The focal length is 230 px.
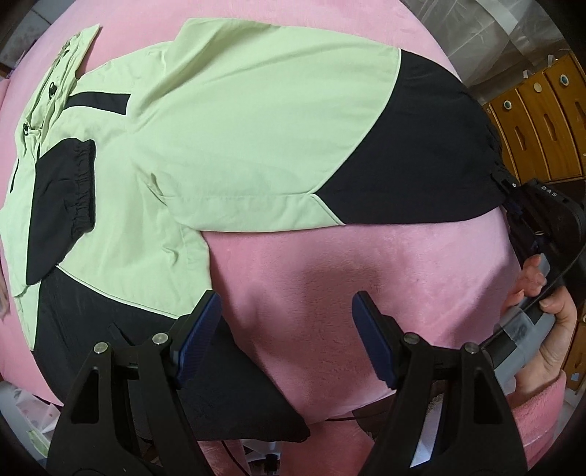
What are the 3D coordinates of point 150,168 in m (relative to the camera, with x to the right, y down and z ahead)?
(-0.146, -0.072, 0.195)

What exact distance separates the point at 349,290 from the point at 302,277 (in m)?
0.042

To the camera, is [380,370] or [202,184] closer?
[380,370]

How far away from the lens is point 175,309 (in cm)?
18.7

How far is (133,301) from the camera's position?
0.188 metres

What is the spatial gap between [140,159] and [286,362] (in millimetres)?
257

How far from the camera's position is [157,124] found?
194 mm

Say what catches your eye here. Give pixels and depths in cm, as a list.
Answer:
- pink blanket (366, 278): 18.6 cm

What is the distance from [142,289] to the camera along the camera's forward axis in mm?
191

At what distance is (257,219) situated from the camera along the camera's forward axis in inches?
7.58

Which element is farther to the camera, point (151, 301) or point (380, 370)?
point (151, 301)

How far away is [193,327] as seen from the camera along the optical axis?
0.271ft

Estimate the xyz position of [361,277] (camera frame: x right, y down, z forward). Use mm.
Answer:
(61, 34, 186)

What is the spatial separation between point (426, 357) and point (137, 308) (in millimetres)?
244

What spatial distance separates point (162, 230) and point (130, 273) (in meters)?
0.062

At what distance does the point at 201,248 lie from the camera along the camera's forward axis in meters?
0.196

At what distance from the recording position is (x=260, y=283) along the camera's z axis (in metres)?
0.194
